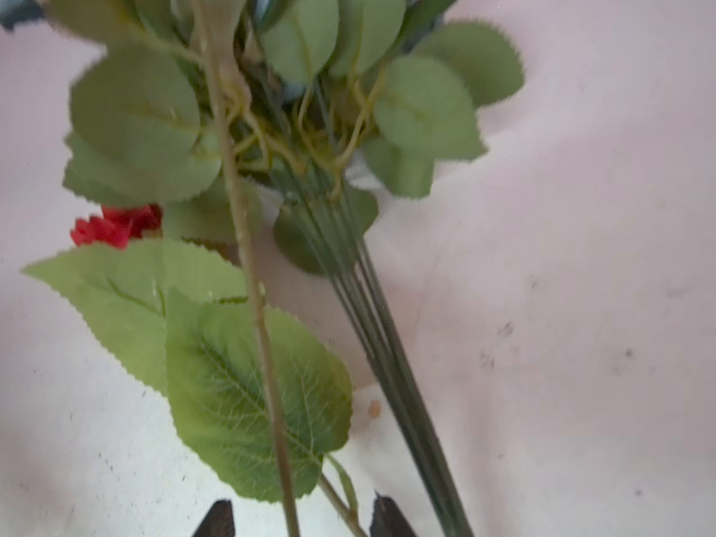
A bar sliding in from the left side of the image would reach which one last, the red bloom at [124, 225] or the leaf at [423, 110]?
the leaf
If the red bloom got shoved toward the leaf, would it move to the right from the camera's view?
yes
